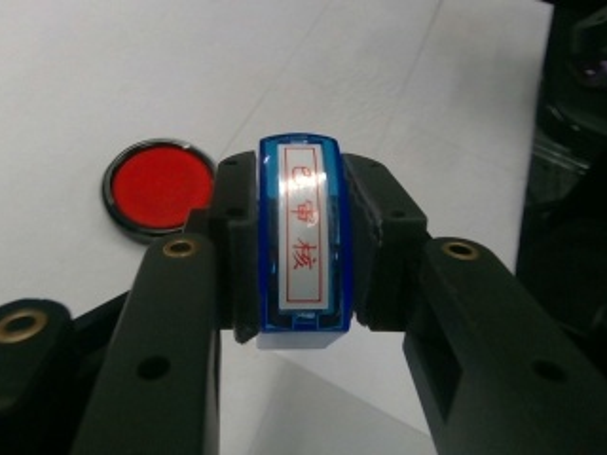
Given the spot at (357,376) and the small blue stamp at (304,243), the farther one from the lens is the spot at (357,376).
